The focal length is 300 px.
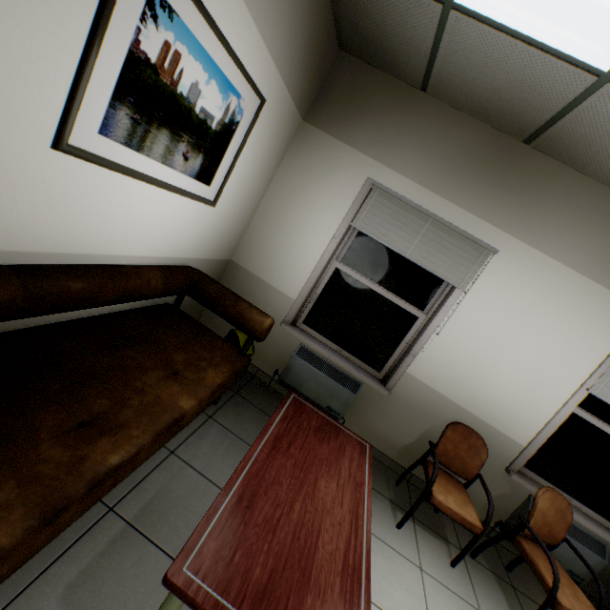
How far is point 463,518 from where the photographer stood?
240 cm

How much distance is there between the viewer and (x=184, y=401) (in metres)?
1.75

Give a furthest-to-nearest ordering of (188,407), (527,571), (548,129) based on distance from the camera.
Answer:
(527,571) → (548,129) → (188,407)

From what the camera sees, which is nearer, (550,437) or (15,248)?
(15,248)

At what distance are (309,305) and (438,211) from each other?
160 cm

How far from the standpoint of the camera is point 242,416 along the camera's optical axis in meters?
2.77

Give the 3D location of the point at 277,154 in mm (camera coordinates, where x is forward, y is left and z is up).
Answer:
(3000, 267, 1477)

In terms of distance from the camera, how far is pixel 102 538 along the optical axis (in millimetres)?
1464

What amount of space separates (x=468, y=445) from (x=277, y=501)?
2178 mm

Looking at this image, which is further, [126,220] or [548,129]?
[548,129]

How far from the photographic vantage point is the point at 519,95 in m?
2.18

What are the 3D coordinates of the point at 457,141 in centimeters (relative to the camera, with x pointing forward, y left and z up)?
(279, -140, 149)

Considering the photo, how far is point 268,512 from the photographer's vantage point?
1.44 meters

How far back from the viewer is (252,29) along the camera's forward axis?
1832 millimetres

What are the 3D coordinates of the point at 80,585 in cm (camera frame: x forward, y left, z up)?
(129, 95, -118)

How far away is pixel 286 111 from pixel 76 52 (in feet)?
6.06

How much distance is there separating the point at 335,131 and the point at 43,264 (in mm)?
2665

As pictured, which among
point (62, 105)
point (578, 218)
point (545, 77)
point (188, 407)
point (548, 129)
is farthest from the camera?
point (578, 218)

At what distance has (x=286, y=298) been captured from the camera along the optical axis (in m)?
3.33

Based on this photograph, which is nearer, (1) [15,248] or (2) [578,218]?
(1) [15,248]

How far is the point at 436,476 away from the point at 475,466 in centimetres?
58

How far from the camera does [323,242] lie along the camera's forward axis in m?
3.17

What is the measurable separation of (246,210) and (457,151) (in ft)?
6.76
